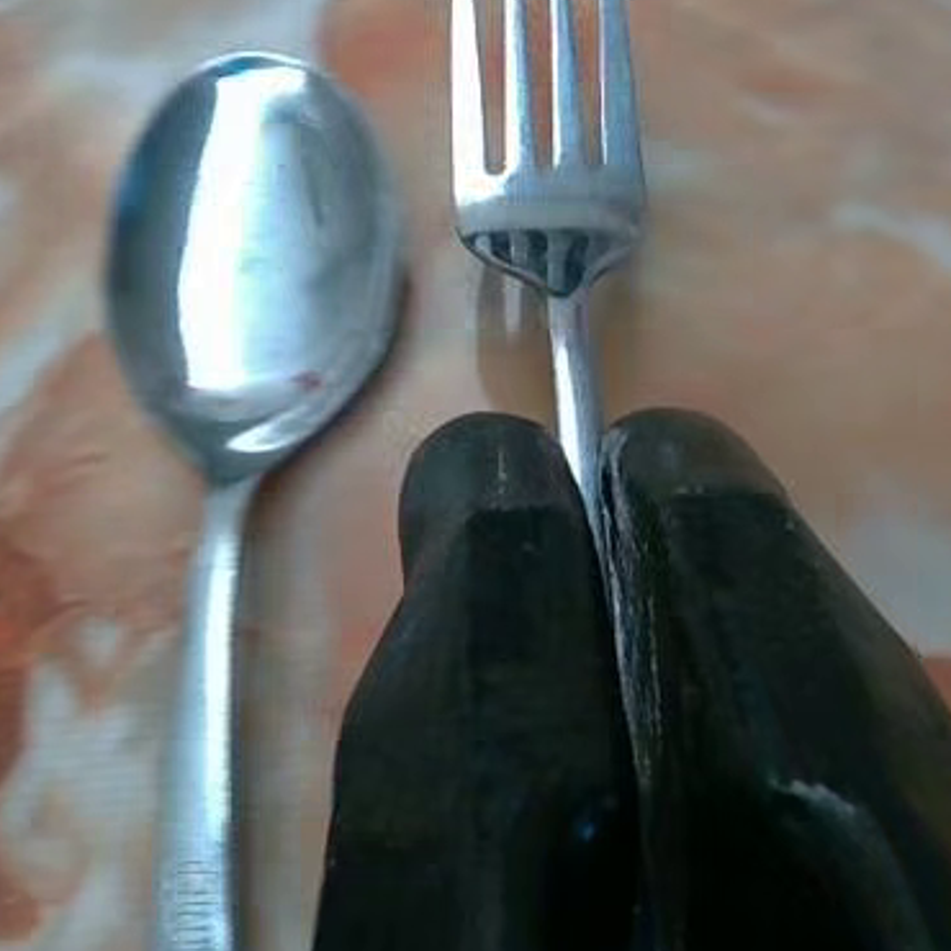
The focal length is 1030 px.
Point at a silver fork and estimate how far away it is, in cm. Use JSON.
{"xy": [553, 219], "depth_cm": 13.8}
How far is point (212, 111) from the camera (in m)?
0.141
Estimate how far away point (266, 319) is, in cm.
13.1
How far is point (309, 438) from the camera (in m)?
0.136
